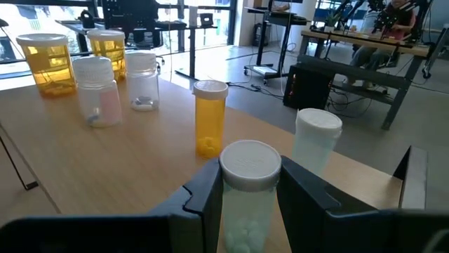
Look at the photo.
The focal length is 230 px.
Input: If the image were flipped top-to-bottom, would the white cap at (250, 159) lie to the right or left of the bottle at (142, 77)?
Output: right
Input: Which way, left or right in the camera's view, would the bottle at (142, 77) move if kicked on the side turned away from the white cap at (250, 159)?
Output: right
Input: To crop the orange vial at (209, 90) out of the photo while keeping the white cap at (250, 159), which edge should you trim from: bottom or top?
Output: top
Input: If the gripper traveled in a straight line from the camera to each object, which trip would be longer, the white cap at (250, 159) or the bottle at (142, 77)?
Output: the bottle
